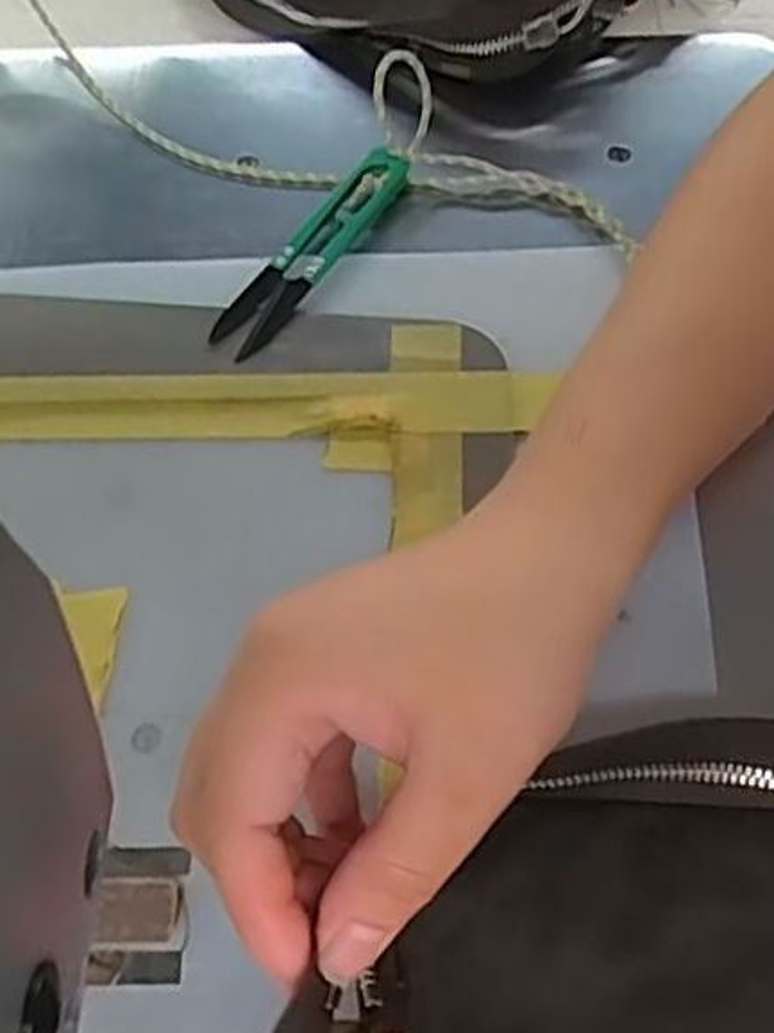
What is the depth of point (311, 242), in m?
0.364
